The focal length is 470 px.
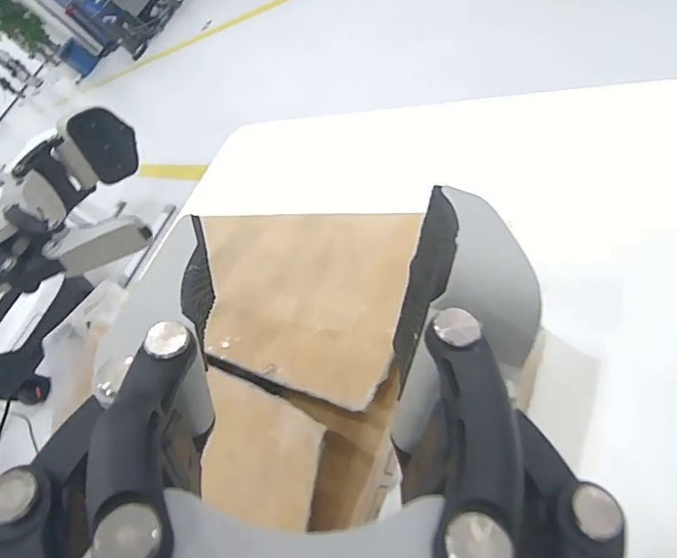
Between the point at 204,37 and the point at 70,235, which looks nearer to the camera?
the point at 70,235

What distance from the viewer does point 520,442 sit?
0.244 feet

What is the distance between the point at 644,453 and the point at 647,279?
118 mm

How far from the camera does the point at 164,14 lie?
472.2cm

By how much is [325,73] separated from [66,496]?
2306 millimetres

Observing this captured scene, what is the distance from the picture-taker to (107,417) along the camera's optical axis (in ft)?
0.24

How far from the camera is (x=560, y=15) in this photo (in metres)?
1.41

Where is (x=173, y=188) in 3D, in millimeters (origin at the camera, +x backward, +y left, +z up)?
(-2484, 925, 499)

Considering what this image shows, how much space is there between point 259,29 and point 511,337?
3361 millimetres

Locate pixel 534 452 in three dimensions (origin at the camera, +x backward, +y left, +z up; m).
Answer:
(-0.077, -0.031, -0.027)

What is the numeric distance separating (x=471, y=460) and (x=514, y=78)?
5.182 feet

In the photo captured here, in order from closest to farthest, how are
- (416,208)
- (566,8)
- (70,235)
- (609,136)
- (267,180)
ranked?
1. (70,235)
2. (609,136)
3. (416,208)
4. (267,180)
5. (566,8)

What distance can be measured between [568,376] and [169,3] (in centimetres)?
579.3

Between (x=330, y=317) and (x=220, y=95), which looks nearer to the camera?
(x=330, y=317)

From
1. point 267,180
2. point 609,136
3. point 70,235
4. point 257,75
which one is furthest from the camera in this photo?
point 257,75

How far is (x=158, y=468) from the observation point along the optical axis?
6.9 cm

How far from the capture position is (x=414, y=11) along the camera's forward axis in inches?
75.81

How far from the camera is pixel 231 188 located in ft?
2.58

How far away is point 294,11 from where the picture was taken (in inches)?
107.77

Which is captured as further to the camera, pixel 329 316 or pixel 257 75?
pixel 257 75

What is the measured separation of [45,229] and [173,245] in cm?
18.3

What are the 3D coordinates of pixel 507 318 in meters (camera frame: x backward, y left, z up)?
(-0.094, -0.033, -0.008)

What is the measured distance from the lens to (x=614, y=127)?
1.308ft
